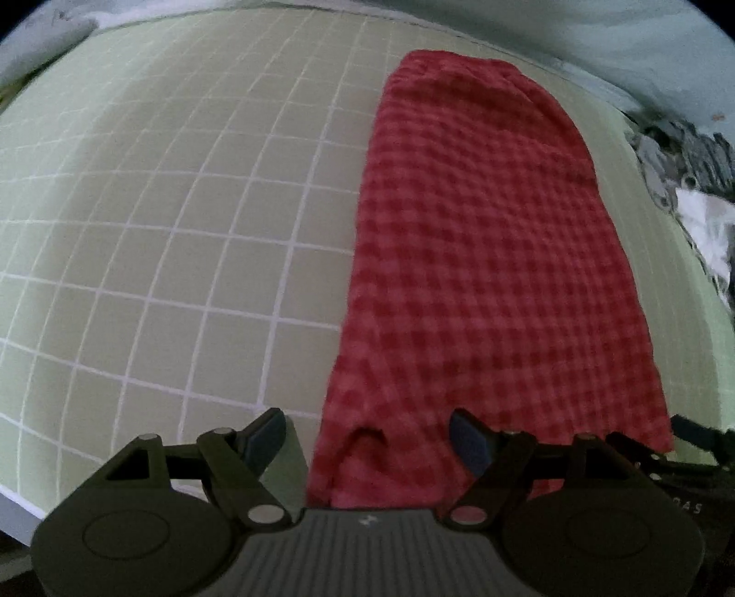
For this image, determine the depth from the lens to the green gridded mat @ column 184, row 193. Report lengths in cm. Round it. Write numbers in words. Nineteen centimetres
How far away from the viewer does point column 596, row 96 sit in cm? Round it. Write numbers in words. Forty centimetres
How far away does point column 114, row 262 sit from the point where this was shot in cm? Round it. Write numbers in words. Seventeen centimetres
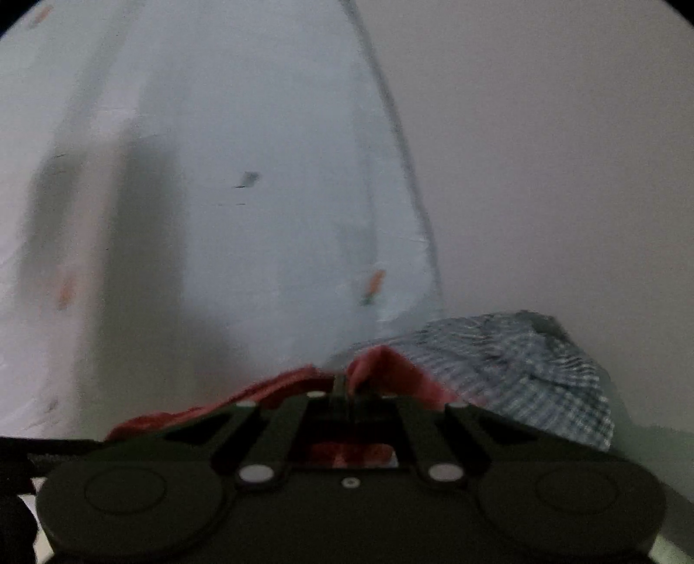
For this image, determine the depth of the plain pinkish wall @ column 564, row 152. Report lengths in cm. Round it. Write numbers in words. Twenty-four centimetres
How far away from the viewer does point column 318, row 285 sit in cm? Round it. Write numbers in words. Fifty-one centimetres
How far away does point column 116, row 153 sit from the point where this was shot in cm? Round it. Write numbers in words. Thirty-three centimetres
